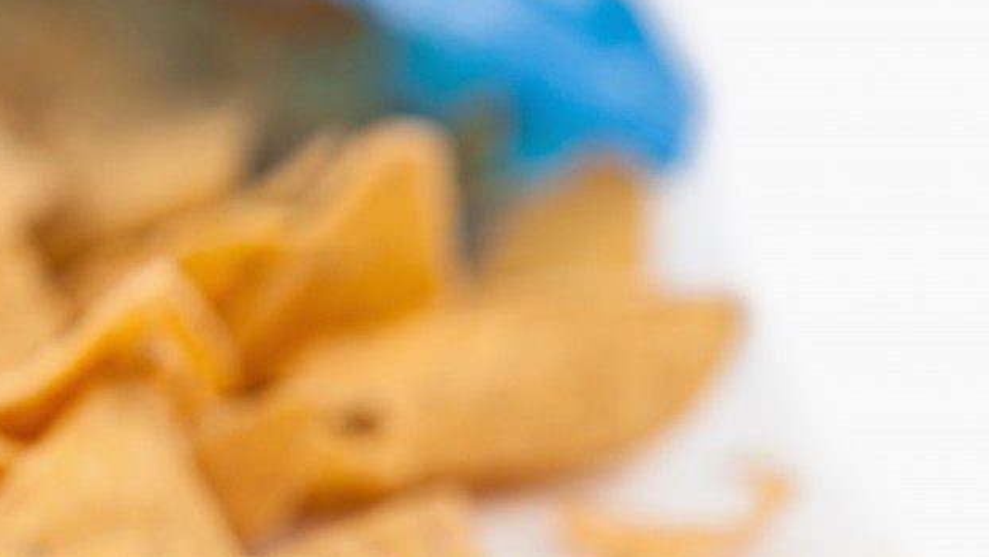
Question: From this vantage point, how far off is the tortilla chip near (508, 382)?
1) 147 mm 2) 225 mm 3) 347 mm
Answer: 3

